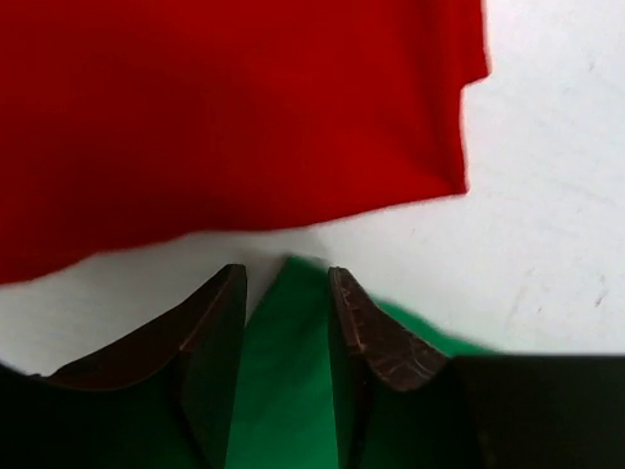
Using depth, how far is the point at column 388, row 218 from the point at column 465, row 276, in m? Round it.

0.03

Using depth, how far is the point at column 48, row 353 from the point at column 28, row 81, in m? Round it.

0.08

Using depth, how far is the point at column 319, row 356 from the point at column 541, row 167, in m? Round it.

0.09

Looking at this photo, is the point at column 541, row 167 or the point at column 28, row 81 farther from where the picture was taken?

point at column 541, row 167

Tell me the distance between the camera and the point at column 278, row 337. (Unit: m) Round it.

0.16

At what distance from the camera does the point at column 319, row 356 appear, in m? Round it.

0.17

